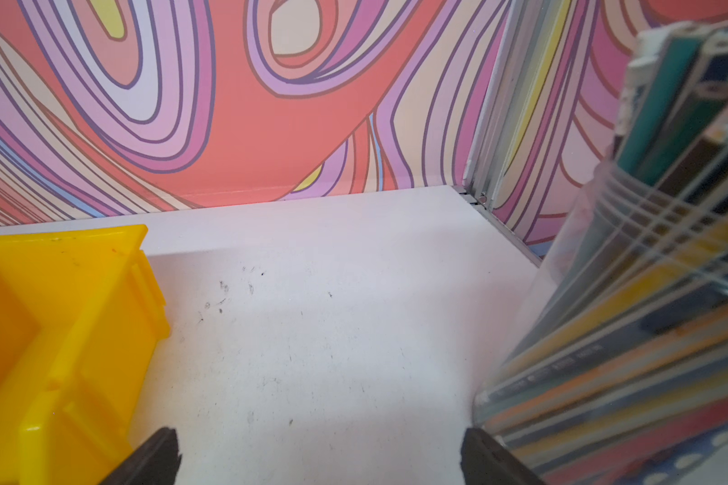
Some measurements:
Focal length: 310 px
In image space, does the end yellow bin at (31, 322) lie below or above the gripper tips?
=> above
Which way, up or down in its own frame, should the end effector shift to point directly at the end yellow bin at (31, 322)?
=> down
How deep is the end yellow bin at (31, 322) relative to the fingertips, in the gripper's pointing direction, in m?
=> 0.135 m
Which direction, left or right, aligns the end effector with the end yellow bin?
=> left
